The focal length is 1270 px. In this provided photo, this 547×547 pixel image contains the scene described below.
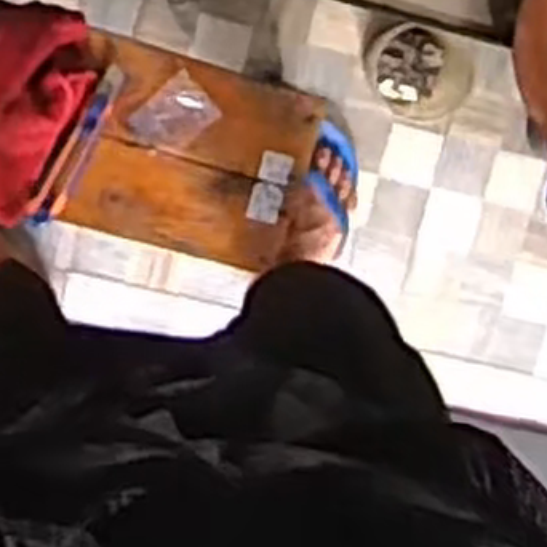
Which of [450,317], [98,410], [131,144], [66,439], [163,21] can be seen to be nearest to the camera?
[66,439]

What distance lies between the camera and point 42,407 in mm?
649

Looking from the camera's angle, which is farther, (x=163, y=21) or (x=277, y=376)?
(x=163, y=21)

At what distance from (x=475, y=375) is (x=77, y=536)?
128.7 cm

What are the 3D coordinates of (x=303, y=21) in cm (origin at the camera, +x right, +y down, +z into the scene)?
(3.4, -29.0, 144.3)

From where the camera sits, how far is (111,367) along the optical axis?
69.3cm

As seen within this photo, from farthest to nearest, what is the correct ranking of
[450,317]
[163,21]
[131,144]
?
[450,317], [163,21], [131,144]

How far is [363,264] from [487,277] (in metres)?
0.155

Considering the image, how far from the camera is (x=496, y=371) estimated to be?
5.216 feet

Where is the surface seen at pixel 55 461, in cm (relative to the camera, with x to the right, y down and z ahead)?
(-6.6, 5.6, 38.8)

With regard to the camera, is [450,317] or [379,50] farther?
[450,317]

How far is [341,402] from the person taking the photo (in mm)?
667

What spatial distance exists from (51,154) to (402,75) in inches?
18.07

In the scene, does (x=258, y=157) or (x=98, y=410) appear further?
(x=258, y=157)

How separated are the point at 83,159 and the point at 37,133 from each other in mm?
60

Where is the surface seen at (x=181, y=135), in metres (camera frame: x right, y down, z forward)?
(-0.090, -0.135, 1.233)

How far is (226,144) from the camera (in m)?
1.243

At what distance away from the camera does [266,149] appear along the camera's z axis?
1257 mm

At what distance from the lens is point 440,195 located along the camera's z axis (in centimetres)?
152.8

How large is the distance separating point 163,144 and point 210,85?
0.074m

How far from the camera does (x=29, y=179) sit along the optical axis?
1.200m

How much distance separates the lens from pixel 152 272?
4.874ft

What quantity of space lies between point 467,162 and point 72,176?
519mm
